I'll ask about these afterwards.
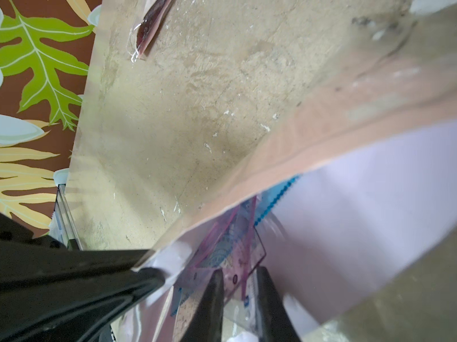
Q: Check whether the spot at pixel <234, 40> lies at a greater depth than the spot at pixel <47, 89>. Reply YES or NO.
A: NO
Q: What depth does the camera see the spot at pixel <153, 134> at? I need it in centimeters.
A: ~23.5cm
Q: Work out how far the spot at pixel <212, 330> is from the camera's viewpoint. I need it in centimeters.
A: ~6.3cm
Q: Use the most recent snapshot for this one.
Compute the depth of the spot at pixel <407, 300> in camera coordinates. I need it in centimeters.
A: ~8.0cm
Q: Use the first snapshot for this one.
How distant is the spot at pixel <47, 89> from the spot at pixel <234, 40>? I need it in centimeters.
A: ~51.5cm
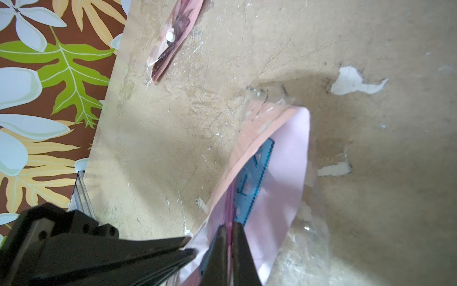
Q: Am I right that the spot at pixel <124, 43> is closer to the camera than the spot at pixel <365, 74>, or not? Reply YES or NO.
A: NO
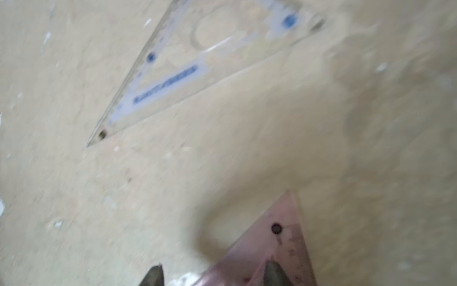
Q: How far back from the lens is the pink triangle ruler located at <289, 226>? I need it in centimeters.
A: ~9.8cm
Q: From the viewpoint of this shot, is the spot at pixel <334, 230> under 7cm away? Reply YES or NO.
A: NO
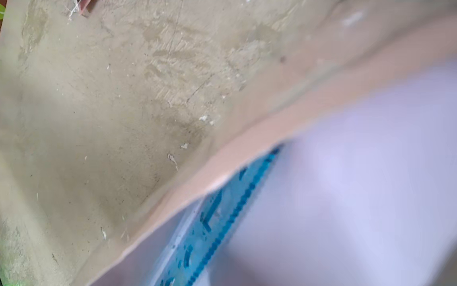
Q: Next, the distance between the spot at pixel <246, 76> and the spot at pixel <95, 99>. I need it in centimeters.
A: ~14.5cm
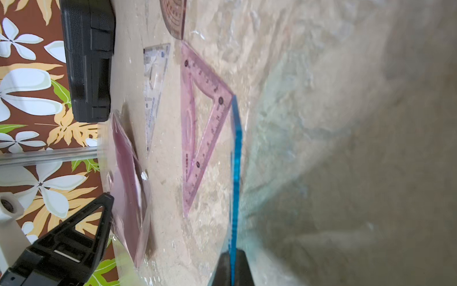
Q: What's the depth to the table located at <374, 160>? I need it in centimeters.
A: ~5.8cm
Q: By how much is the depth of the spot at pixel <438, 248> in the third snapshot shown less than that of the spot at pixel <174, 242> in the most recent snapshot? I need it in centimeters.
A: 11.4cm
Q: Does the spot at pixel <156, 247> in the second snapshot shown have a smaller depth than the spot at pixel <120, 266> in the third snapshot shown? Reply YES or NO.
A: YES
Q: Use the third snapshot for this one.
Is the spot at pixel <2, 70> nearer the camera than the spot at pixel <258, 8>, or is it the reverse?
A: The spot at pixel <258, 8>
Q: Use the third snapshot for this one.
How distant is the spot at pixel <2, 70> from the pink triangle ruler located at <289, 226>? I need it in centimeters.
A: ~21.3cm
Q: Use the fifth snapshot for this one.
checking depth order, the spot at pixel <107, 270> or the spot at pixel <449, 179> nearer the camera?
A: The spot at pixel <449, 179>
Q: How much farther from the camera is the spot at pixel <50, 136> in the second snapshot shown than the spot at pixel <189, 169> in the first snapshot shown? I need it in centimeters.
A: 26.5cm
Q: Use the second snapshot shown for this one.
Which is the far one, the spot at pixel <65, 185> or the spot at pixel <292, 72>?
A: The spot at pixel <65, 185>
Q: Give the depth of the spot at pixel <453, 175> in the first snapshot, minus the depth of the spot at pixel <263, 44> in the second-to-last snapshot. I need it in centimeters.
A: -7.7cm
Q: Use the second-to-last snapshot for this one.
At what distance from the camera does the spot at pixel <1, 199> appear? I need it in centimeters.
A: ~32.1cm
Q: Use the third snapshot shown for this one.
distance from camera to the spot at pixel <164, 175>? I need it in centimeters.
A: ~11.6cm
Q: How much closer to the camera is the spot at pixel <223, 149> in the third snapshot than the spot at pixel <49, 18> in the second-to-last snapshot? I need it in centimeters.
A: 18.4cm
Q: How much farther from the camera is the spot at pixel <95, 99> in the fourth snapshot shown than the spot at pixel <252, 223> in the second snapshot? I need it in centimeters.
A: 8.8cm
